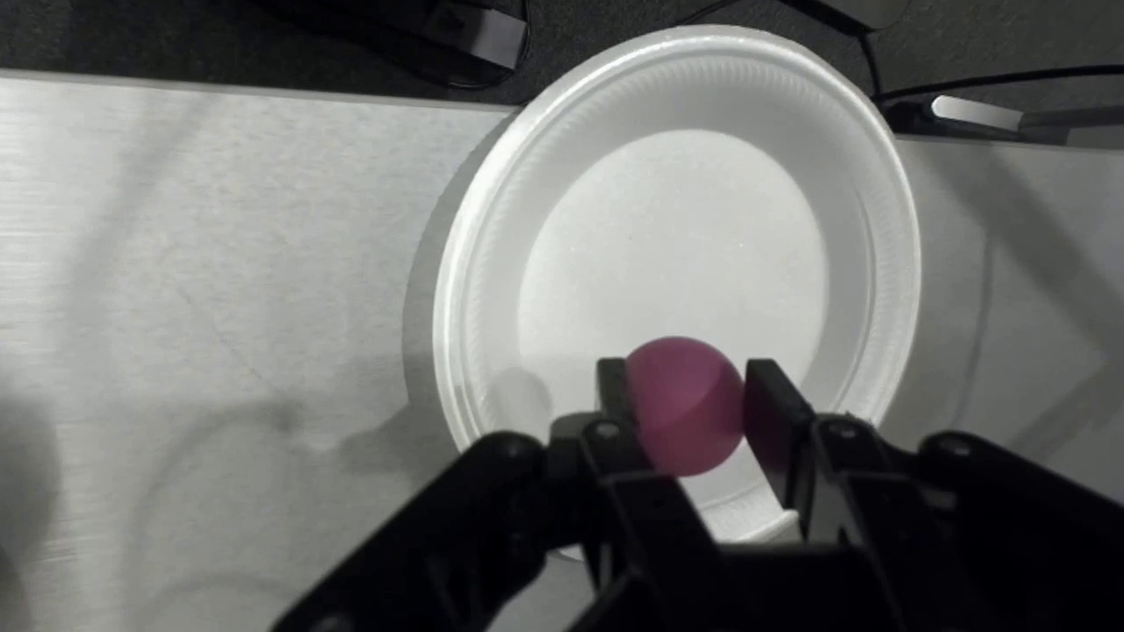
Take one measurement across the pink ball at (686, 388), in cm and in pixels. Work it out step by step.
True span ≈ 4.1 cm
Edge pixels: (676, 337), (703, 471)
Span in the image = √((703 − 676)² + (471 − 337)²) = 137 px
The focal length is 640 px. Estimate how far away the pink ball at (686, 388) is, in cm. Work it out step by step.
Depth = focal length × true span ÷ span in the image = 640 × 4.1 ÷ 137 = 19.2 cm
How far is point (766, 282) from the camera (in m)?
0.295
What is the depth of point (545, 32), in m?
1.012
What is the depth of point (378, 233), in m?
0.239
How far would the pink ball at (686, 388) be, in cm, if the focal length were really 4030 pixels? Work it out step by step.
Depth = focal length × true span ÷ span in the image = 4030 × 4.1 ÷ 137 = 120.6 cm
